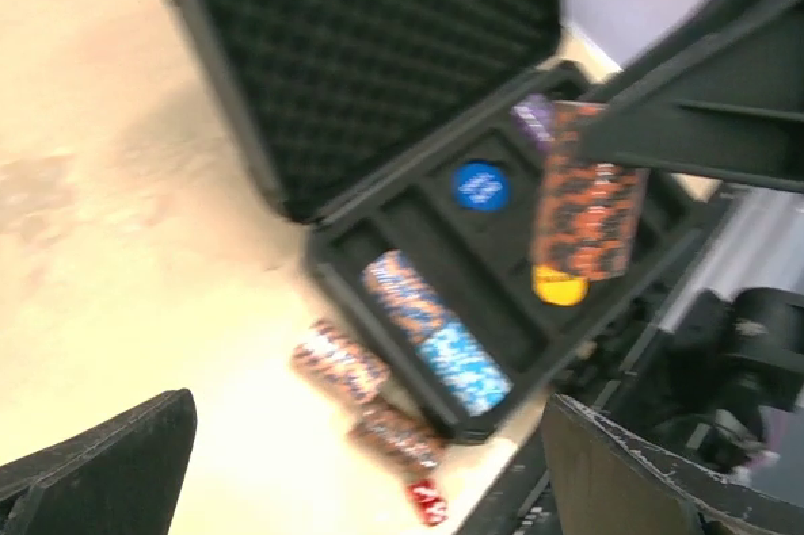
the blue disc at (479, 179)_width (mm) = 50
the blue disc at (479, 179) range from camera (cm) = 52.1
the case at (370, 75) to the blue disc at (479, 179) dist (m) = 0.132
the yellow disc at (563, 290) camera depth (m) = 0.511
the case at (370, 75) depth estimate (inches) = 18.0
